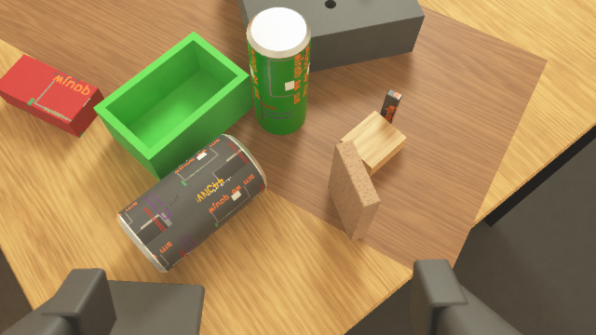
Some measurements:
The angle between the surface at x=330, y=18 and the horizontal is 0°.
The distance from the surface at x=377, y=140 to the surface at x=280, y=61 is 14.0 centimeters.
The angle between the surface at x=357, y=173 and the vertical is 90°.
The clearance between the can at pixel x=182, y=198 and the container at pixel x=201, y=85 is 1.5 centimeters.
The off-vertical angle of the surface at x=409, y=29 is 0°.
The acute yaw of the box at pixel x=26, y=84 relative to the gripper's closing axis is 28°.
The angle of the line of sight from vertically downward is 25°.
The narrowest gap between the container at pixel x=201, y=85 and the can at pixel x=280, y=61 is 0.6 centimeters.
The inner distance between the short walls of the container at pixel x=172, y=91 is 11.0 centimeters.
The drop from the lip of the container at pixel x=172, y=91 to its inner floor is 4.8 centimeters.
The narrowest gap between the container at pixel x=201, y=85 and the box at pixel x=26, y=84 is 2.9 centimeters.
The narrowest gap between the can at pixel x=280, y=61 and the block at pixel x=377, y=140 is 4.5 centimeters.
